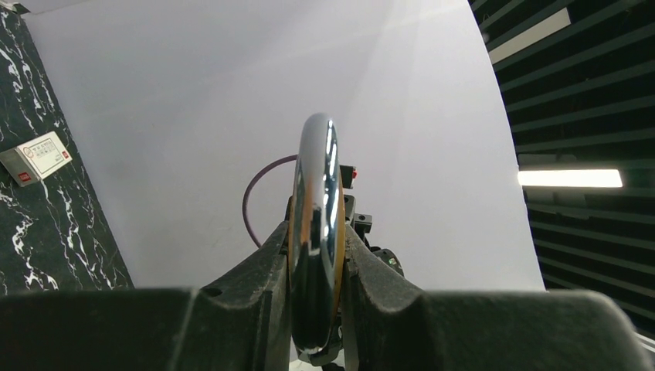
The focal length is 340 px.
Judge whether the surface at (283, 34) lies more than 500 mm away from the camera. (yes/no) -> yes
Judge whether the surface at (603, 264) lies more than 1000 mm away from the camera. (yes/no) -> yes
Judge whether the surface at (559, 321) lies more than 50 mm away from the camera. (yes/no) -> no
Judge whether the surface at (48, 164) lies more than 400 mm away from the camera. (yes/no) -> yes
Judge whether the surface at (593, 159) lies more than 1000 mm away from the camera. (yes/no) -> yes
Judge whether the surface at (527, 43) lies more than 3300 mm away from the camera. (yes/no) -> no
